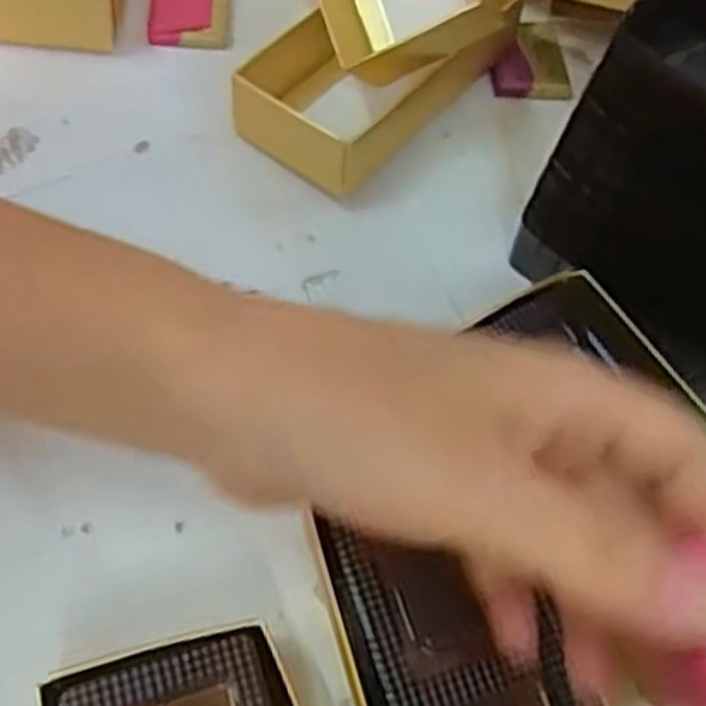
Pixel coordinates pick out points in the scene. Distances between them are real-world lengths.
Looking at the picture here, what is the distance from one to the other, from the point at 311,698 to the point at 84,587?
0.071m

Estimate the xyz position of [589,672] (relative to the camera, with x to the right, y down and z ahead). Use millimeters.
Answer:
(55, 74, 244)

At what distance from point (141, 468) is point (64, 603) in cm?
4.3

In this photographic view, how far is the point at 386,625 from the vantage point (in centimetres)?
27.3

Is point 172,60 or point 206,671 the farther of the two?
point 172,60

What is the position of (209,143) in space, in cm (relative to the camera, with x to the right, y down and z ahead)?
(-5.5, -8.0, 36.4)

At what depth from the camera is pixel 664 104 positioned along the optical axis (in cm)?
26.7

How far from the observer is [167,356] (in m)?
0.200

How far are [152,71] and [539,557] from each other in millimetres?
268

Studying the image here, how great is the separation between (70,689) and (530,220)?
0.198 meters

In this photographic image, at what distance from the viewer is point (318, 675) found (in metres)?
0.288

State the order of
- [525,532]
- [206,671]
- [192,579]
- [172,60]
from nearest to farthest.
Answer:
[525,532]
[206,671]
[192,579]
[172,60]

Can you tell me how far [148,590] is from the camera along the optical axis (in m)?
0.291

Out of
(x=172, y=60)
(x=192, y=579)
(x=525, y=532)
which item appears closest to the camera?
(x=525, y=532)

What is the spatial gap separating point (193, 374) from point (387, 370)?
0.039 meters

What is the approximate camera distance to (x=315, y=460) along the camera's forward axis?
0.629ft

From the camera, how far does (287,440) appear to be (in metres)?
0.191

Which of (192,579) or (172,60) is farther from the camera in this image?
(172,60)

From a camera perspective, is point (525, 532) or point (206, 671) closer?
point (525, 532)

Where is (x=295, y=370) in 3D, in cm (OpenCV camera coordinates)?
(-1.1, 0.3, 19.4)

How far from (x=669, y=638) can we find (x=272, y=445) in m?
0.081

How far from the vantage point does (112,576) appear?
292 mm

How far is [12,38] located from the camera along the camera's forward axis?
0.370m
